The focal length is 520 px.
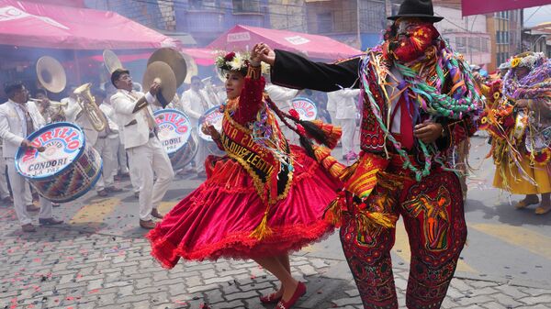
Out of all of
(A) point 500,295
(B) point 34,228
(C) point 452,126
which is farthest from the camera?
(B) point 34,228

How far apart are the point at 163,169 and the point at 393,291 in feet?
15.4

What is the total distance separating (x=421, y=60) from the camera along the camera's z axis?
103 inches

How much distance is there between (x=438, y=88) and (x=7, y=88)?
271 inches

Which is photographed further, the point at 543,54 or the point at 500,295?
the point at 543,54

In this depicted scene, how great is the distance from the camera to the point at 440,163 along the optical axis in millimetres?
2625

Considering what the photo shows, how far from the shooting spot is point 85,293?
453 centimetres

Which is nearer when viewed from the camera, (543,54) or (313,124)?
(313,124)

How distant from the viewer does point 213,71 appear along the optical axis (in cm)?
1947

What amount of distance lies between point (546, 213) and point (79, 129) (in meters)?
5.95

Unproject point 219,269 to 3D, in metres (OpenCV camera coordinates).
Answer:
(-0.52, 1.07, 4.84)

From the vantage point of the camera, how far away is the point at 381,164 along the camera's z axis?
2.67 meters

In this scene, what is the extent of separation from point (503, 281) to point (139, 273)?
320 centimetres

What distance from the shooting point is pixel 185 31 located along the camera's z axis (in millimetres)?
24266

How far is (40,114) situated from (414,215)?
25.8 feet

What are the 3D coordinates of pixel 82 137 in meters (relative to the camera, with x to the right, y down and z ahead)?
(-2.50, -0.21, 6.73)

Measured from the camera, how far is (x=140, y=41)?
15359mm

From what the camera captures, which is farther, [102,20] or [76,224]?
[102,20]

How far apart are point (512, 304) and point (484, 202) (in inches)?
142

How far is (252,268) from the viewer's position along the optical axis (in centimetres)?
479

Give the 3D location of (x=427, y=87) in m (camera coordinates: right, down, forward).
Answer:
(0.74, -0.33, 2.54)

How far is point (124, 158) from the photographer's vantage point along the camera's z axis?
11164 millimetres

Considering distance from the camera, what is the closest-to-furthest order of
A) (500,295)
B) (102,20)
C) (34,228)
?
(500,295), (34,228), (102,20)
